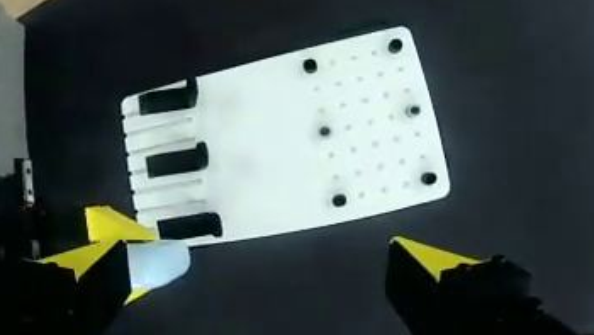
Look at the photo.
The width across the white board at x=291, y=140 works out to 159 millimeters.
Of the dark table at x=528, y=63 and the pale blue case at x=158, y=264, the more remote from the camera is the dark table.
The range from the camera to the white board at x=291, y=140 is 318 millimeters.
